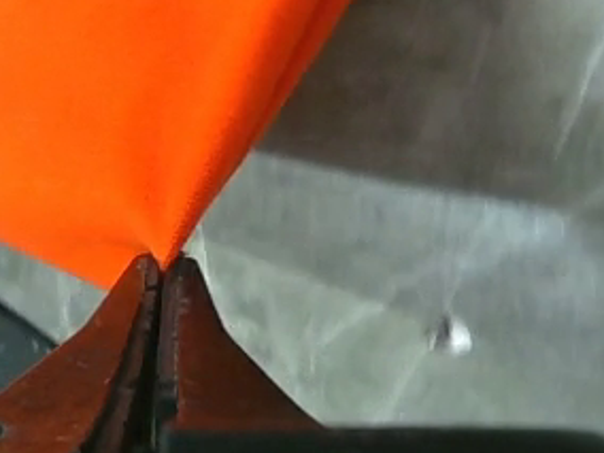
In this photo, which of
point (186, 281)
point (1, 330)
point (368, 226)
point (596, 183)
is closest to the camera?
point (186, 281)

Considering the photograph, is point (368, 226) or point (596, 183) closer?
point (596, 183)

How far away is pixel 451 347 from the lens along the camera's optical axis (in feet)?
0.654

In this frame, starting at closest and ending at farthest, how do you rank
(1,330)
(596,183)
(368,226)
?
(596,183), (368,226), (1,330)

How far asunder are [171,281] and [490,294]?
0.086 m

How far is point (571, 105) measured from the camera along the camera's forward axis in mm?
168

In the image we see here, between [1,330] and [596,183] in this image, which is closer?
[596,183]

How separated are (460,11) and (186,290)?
0.305 ft

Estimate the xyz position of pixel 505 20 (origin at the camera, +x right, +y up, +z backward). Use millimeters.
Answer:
(41, 42, -173)

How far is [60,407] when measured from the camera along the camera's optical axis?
3.17 inches

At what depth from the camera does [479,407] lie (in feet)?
0.647

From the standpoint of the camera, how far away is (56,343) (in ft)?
1.093

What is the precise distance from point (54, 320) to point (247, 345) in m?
0.116

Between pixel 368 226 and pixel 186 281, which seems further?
pixel 368 226

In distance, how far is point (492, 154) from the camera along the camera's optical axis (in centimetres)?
18.2

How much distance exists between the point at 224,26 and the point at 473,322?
0.281 ft

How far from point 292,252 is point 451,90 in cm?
6.7

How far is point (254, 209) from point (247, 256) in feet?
0.048

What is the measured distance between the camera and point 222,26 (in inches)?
7.21

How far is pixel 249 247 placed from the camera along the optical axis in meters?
0.240

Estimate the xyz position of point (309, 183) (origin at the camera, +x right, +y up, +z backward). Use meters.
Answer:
(0.001, 0.011, -0.219)

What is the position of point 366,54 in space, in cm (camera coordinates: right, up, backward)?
(1.5, 4.1, -19.8)

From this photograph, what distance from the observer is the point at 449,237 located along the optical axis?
0.193m
